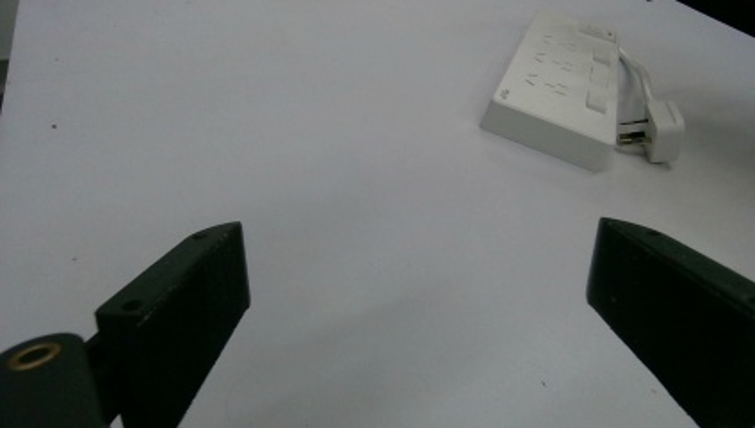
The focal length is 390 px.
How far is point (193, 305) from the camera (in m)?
0.073
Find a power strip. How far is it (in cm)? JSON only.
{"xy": [558, 84], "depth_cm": 29.0}
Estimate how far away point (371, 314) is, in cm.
17.1
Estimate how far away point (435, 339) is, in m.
0.167
